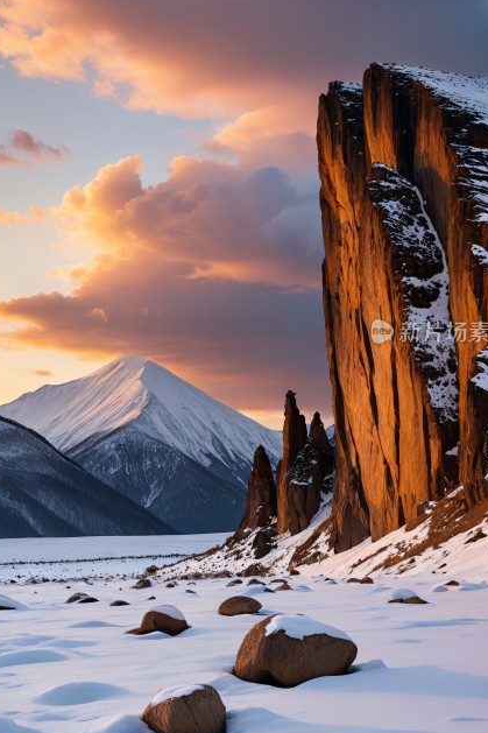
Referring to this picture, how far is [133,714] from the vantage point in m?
6.83

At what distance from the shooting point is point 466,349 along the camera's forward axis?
45.5 meters

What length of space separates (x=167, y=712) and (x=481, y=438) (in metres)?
34.0

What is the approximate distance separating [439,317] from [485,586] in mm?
32597

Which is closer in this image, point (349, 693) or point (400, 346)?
point (349, 693)

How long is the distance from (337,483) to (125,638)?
5588 centimetres

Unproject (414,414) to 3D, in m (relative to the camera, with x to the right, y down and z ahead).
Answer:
(9.52, 2.66, 50.24)

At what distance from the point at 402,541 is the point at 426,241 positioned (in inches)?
794

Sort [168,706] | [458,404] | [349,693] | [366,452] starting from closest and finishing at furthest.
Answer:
1. [168,706]
2. [349,693]
3. [458,404]
4. [366,452]

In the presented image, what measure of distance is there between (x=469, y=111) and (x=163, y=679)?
180ft

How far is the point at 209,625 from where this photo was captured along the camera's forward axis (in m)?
13.8

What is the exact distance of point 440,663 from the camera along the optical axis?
9.11m

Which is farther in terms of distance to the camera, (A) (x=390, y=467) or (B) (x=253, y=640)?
(A) (x=390, y=467)

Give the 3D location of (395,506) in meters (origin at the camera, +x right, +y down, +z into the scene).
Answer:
(8.98, 8.27, 53.47)

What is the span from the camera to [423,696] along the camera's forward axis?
7.47 m

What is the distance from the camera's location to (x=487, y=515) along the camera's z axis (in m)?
32.6

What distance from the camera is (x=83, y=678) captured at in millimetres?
8815

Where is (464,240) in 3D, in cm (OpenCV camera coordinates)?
(1167, -667, 4724)

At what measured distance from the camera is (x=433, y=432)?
4746cm

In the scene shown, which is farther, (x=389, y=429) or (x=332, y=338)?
(x=332, y=338)

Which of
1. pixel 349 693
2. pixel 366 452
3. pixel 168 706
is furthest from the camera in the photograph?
pixel 366 452

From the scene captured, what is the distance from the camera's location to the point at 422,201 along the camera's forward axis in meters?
58.1

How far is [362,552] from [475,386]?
45.9 ft
